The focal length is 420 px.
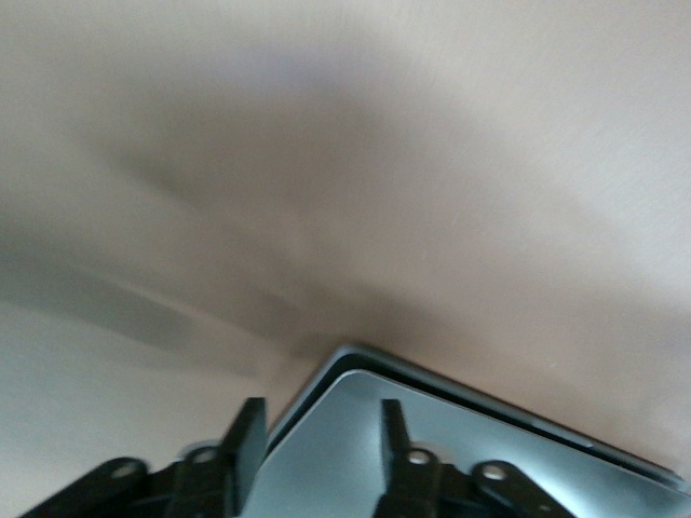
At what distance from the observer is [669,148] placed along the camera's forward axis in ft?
0.527

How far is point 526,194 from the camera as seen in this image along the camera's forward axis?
0.533 feet

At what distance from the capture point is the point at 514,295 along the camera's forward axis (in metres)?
0.189

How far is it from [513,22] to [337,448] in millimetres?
204

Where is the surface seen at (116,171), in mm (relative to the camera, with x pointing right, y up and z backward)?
(-77, 31, -137)

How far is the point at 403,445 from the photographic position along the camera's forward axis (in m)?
0.124

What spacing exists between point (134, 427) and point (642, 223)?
249 millimetres

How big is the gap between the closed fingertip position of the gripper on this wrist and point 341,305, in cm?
4.7

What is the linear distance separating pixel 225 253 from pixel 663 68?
169mm

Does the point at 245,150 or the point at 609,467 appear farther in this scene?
the point at 609,467

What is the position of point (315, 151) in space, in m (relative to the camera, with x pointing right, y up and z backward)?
(-0.011, 0.038, -0.143)

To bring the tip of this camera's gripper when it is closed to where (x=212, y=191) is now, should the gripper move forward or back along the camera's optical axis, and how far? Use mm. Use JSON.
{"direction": "back", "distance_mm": 19}

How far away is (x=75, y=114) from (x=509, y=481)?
0.527 ft

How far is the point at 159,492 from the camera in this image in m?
0.107

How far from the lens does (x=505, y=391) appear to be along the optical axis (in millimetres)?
223

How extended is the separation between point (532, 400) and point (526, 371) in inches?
1.02

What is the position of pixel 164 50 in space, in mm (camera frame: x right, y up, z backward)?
(-54, 63, -121)

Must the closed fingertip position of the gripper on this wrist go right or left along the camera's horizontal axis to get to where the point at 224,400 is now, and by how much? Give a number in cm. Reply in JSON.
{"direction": "left", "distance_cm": 4.9}

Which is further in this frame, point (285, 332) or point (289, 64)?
point (285, 332)

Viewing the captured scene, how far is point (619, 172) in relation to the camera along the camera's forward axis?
0.163 metres

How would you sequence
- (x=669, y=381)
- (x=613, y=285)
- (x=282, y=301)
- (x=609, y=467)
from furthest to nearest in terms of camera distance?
(x=609, y=467)
(x=669, y=381)
(x=613, y=285)
(x=282, y=301)

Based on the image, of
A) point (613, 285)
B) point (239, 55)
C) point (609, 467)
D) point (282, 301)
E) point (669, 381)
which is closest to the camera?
point (239, 55)

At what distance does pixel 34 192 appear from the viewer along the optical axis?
0.137 metres

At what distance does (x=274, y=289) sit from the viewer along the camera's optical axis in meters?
0.169

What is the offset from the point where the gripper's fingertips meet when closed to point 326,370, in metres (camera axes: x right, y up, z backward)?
(0.000, 0.013, -0.029)

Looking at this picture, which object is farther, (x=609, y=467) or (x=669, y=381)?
(x=609, y=467)

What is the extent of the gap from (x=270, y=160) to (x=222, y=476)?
0.318ft
